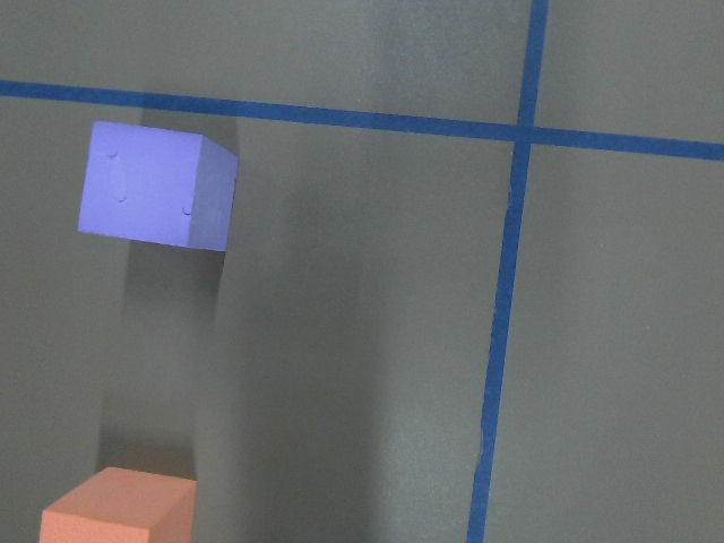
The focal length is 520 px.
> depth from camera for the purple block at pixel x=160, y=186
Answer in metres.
0.271 m.
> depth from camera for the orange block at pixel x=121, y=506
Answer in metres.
0.285 m.
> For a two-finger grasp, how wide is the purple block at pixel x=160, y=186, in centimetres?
Close to 5.8 cm.
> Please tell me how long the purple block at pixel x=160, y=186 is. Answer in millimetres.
My estimate is 83 mm.
